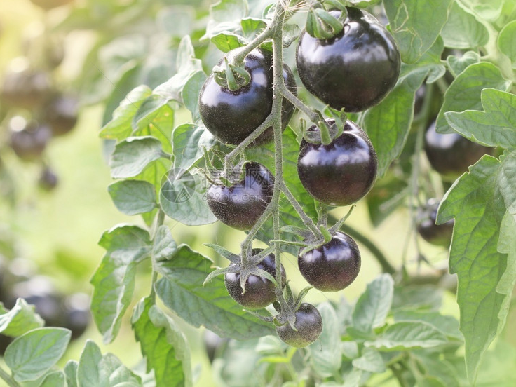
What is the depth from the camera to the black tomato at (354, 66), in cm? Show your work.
Edge pixels: (347, 6), (347, 112)
True span parallel to the image plane ~ 3.9 cm
Span in pixels = 112 - 6 = 106 px
Focal length ~ 2070 px
Depth = focal length * true span / span in pixels = 2070 * 3.9 / 106 = 76.2 cm
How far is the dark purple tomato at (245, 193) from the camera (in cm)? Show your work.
Edge pixels: (261, 164), (220, 221)
True span parallel to the image plane ~ 2.7 cm
Span in pixels = sqrt((261 - 220)**2 + (221 - 164)**2) = 70 px
Depth = focal length * true span / span in pixels = 2070 * 2.7 / 70 = 79.8 cm
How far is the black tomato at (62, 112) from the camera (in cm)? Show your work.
Edge pixels: (60, 94), (60, 135)
True span parallel to the image plane ~ 3.3 cm
Span in pixels = 135 - 94 = 41 px
Depth = focal length * true span / span in pixels = 2070 * 3.3 / 41 = 166.6 cm
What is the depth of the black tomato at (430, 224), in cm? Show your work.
Edge pixels: (435, 198), (435, 245)
True span parallel to the image plane ~ 2.1 cm
Span in pixels = 245 - 198 = 47 px
Depth = focal length * true span / span in pixels = 2070 * 2.1 / 47 = 92.5 cm
